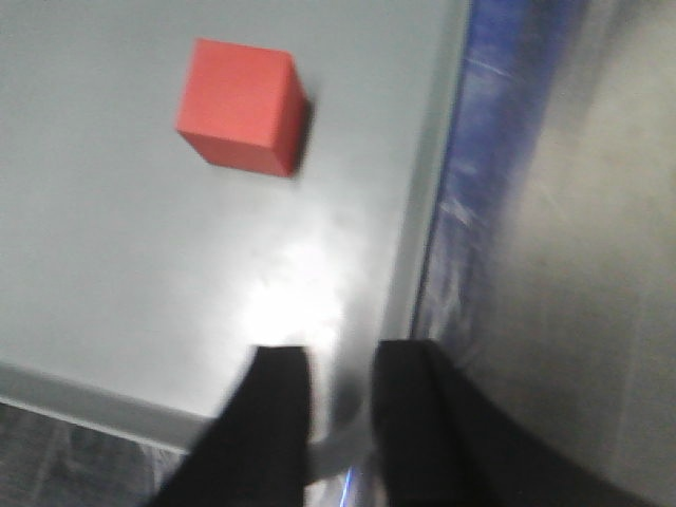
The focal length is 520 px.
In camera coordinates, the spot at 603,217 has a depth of 0.202 meters.
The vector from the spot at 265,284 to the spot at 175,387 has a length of 0.051 meters.
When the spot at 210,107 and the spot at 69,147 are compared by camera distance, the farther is the spot at 69,147.
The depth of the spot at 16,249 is 0.215 meters.
